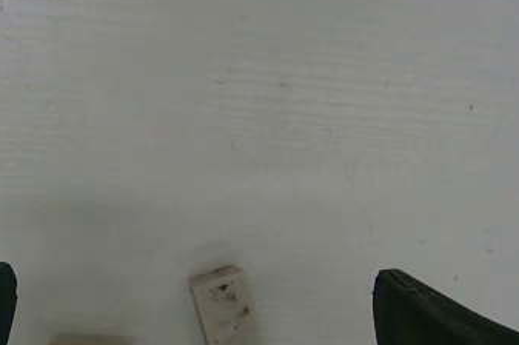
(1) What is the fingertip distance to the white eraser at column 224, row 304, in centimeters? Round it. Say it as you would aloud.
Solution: Eight centimetres.
